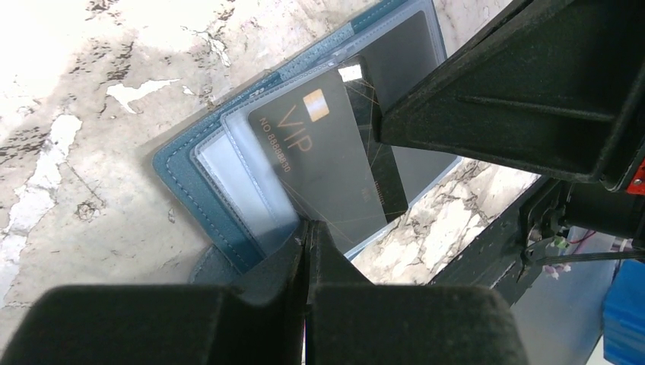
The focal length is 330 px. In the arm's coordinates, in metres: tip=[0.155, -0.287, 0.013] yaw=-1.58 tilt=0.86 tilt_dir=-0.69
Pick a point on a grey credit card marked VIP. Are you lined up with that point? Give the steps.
Grey credit card marked VIP: at (303, 125)
Going straight down, the gripper lands at: (300, 223)
Error right in the picture ≈ -0.005 m
Error up in the picture ≈ 0.046 m
Picture right, in the arm's axes = (cos(yaw), sin(yaw)) = (cos(-1.58), sin(-1.58)) = (-0.009, -1.000)
Picture up, in the arm's axes = (-sin(yaw), cos(yaw)) = (1.000, -0.009)
Move = error right · picture right + error up · picture up = -0.005 · (-0.009, -1.000) + 0.046 · (1.000, -0.009) = (0.046, 0.005) m
Goal = tip + move = (0.155, -0.287) + (0.046, 0.005) = (0.201, -0.282) m
Distance to move = √(0.046² + 0.005²) = 0.046 m
Lined up (within 0.02 m)? 0.046 ≥ 0.02, so no
